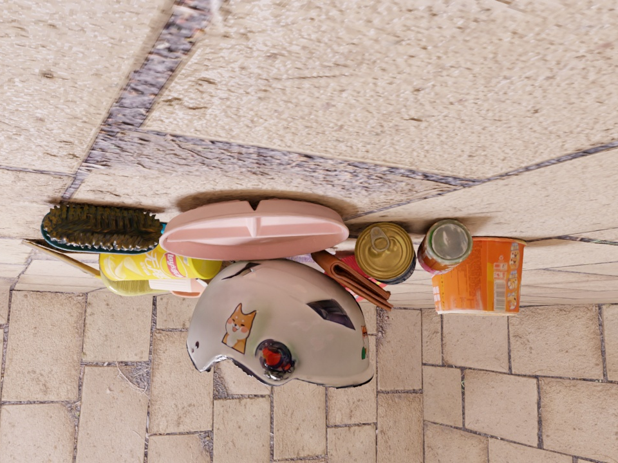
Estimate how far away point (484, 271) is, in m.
0.865
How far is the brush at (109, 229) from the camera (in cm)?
72.6
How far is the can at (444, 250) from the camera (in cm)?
79.3
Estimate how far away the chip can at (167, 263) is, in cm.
93.4
